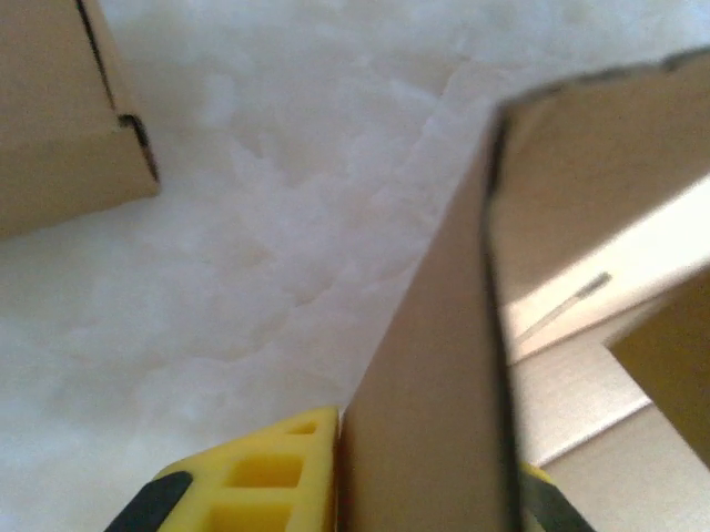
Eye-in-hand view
(1) Quick one: the spot at pixel (72, 134) nearer the lens than the spot at pixel (242, 418)? Yes or no?
Solution: yes
(2) For this image, determine the depth of the spot at pixel (66, 149). [centimeters]
Solution: 12.0 centimeters
(3) Please tell me the depth of the spot at pixel (123, 326) as seen from the camera. [centimeters]
Solution: 15.6 centimeters
(4) What's the distance between the spot at pixel (242, 418) and the spot at pixel (252, 401)? [centimeters]
Solution: 0.7 centimeters
(5) Say whether the spot at pixel (252, 401) is located less than 40 centimeters from the camera that shot this. Yes or no?
Solution: yes
(6) Guess how far the spot at pixel (50, 232) is from the lens. [centimeters]
Solution: 15.6 centimeters
(7) Please give distance of the spot at pixel (72, 134) from the spot at pixel (123, 326). [centimeters]
Solution: 6.9 centimeters
(8) Distance of the spot at pixel (223, 328) relative to the spot at pixel (50, 232)? [centimeters]
Solution: 7.1 centimeters
